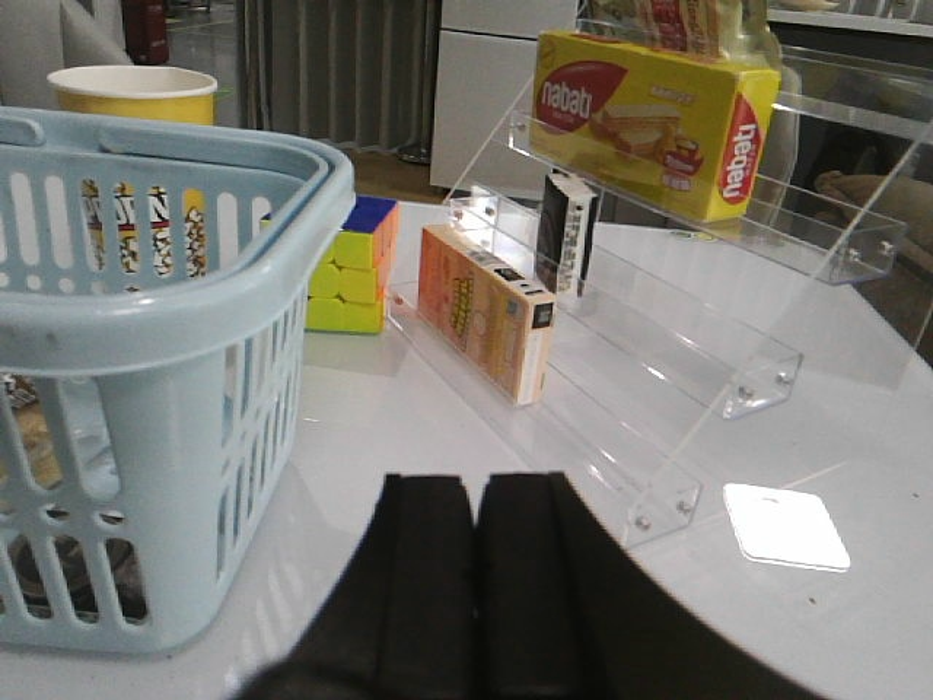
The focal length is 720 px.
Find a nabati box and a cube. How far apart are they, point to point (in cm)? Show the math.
Nabati box: at (649, 117), depth ≈ 46.9 cm
Cube: at (350, 263), depth ≈ 55.5 cm
Difference across the image ≈ 22.5 cm
Depth difference = 55.5 − 46.9 = 8.6 cm
Distance = √(difference across the image² + depth difference²) = √(22.5² + 8.6²) = 24.1 cm
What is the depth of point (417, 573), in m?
0.086
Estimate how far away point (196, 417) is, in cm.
24.6
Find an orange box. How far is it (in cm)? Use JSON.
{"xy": [481, 305], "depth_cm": 51.9}
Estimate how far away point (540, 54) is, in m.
0.546
